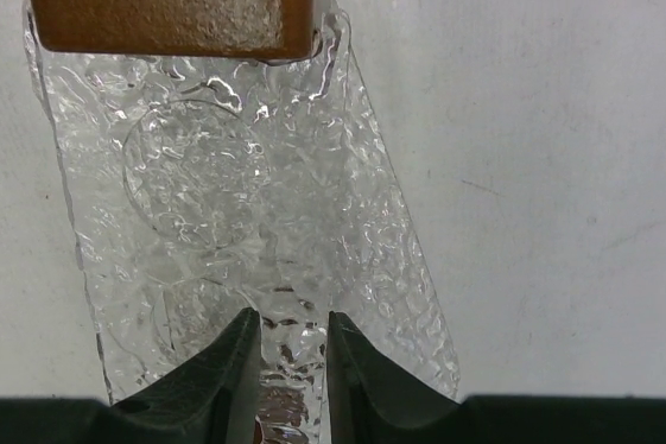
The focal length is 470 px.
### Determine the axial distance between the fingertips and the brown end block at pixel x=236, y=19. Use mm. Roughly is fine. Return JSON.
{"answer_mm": 12}

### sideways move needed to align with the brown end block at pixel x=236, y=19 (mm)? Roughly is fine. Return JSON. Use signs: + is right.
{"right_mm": -10}

